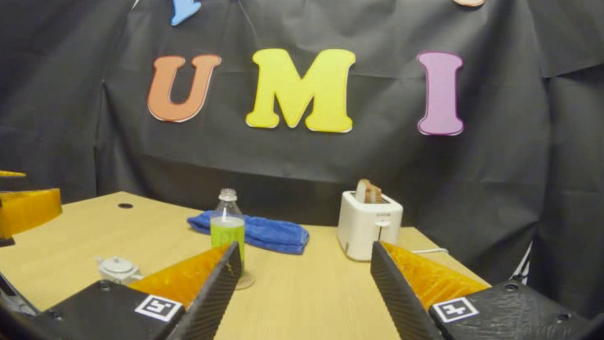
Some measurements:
closer: pixel (290, 124) or the teapot seen at (118, 268)	the teapot seen at (118, 268)
depth to pixel (484, 208)	66.7 centimetres
lens-to-pixel (257, 213) distance	87.1 centimetres
farther from lens, pixel (467, 256) or pixel (297, 319)	pixel (467, 256)
pixel (507, 210) minus pixel (286, 310) depth	24.6 centimetres
